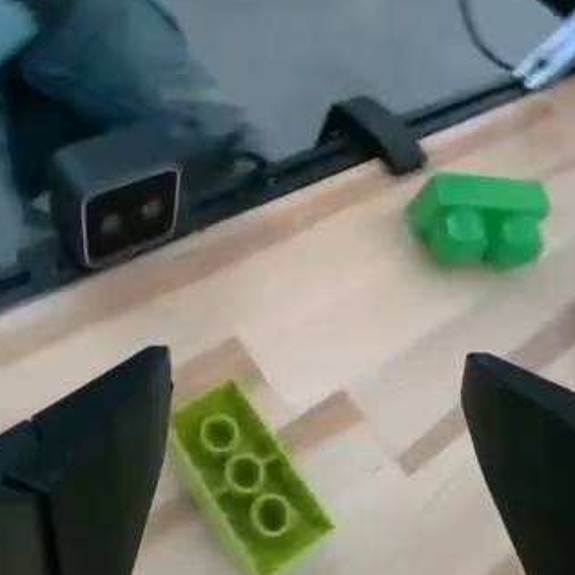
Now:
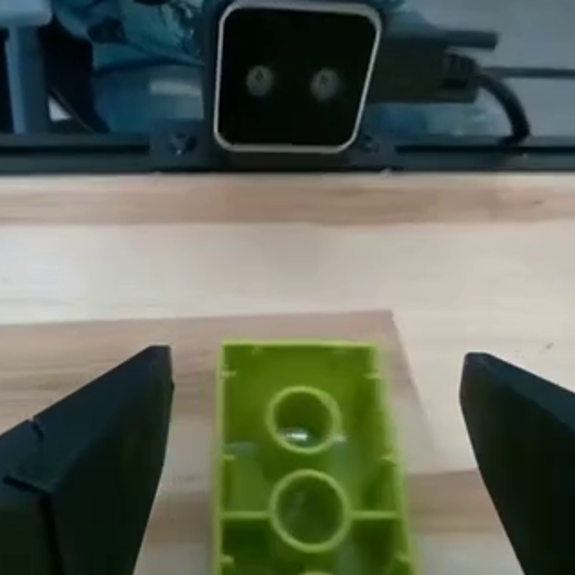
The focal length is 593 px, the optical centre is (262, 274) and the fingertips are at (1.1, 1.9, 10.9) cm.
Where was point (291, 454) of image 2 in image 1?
[222, 453]
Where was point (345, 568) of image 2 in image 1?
[274, 493]
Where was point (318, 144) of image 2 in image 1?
[150, 238]
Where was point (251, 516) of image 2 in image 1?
[223, 489]
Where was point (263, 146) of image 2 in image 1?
[116, 253]
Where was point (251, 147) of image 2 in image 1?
[108, 258]
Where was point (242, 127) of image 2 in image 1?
[101, 248]
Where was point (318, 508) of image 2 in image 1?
[245, 471]
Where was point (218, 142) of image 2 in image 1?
[88, 264]
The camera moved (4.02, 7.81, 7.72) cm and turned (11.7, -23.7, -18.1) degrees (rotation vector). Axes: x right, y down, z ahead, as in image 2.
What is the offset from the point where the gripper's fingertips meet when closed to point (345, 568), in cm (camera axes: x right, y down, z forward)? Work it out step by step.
Match in image 1: (274, 493)
Lens distortion: small
With the camera's turn undone = (274, 493) rotated by (-11.7, 23.7, 18.1) degrees = (440, 702)
Shift in y = 702 - 568 = 134 px
Pixels from centre = 702 - 274 = 428 px
Depth = (focal length * move down - pixels from centre * move ahead) / shift = (593 * 7.81 - 428 * 7.72) / 134 = (4631.33 - 3304.16) / 134 = 1327.17 / 134 = 9.9 cm
Right of the camera = (x - centre x) * depth / focal length = (345 - 262) * 9.9 / 593 = 1.4 cm
Down from the camera = (y - centre y) * depth / focal length = (568 - 274) * 9.9 / 593 = 4.9 cm
From the fingertips = (right, down, depth) - fingertips = (1.4, 4.9, 9.9) - (1.1, 1.9, 10.9) = (0.3, 3.0, -1.0) cm
Between the fingers? no
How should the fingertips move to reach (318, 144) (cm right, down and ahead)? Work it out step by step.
Match in image 1: (150, 238)
Lens distortion: small
With the camera's turn undone = (150, 238) rotated by (-11.7, 23.7, 18.1) degrees = (393, 366)
Shift in y = 366 - 144 = 222 px
Pixels from centre = 366 - 274 = 92 px
Depth = (focal length * move down - pixels from centre * move ahead) / shift = (593 * 7.81 - 92 * 7.72) / 222 = (4631.33 - 710.24) / 222 = 3921.09 / 222 = 17.7 cm
Right of the camera = (x - centre x) * depth / focal length = (318 - 262) * 17.7 / 593 = 1.7 cm
Down from the camera = (y - centre y) * depth / focal length = (144 - 274) * 17.7 / 593 = -3.9 cm
From the fingertips = (right, down, depth) - fingertips = (1.7, -3.9, 17.7) - (1.1, 1.9, 10.9) = (0.6, -5.8, 6.8) cm
Between the fingers? no
